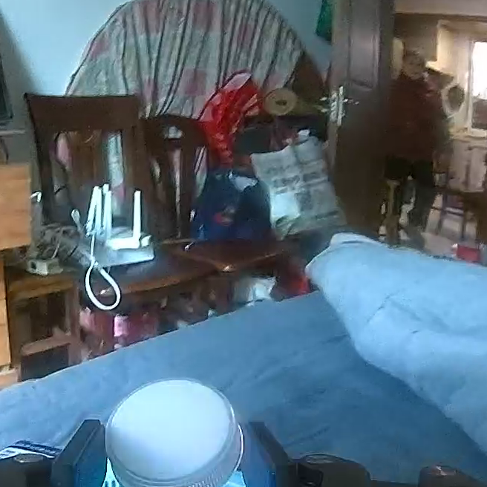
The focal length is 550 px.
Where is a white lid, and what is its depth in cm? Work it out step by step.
Pixel: (175, 441)
Endpoints: (111, 462), (236, 421)
Apparent size = √((236 - 111)² + (462 - 421)²) = 132 px
True size ≈ 3.0 cm
Distance = focal length · true size / apparent size = 550 · 3.0 / 132 = 12.5 cm
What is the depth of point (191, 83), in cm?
206.0
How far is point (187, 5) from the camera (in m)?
1.96
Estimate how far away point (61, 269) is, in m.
1.50
